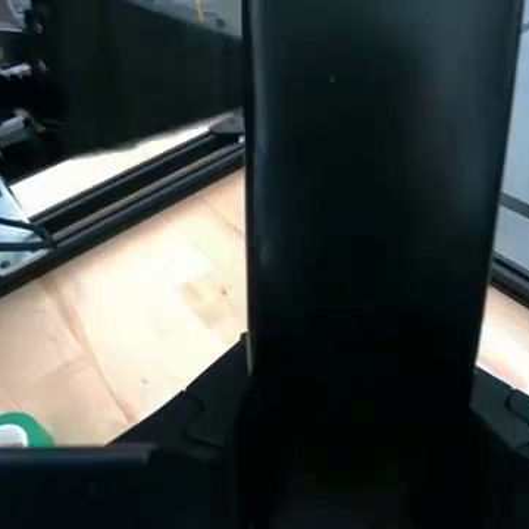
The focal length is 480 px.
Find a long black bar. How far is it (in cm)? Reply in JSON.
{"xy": [376, 103], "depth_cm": 6.1}
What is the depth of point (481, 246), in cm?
6.6
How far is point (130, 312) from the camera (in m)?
0.43
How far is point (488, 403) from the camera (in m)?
0.07
